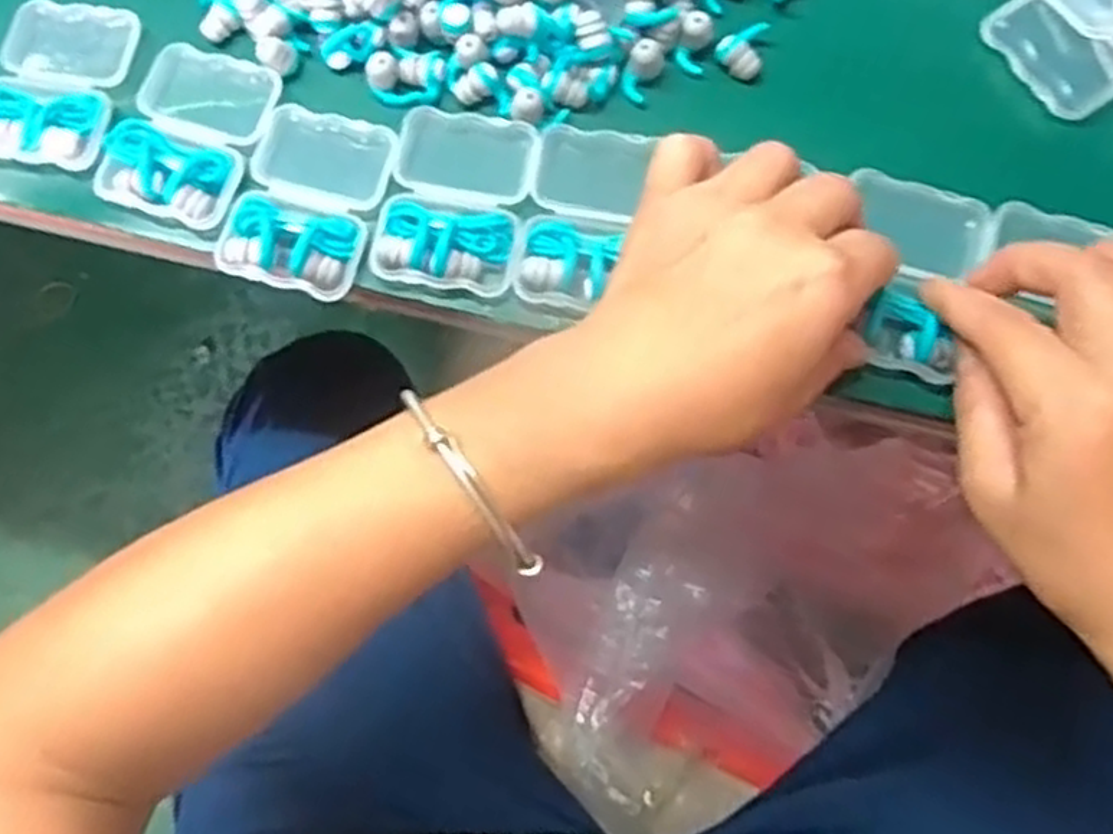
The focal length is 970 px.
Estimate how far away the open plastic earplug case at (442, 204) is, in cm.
38.5
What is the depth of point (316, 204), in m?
0.379
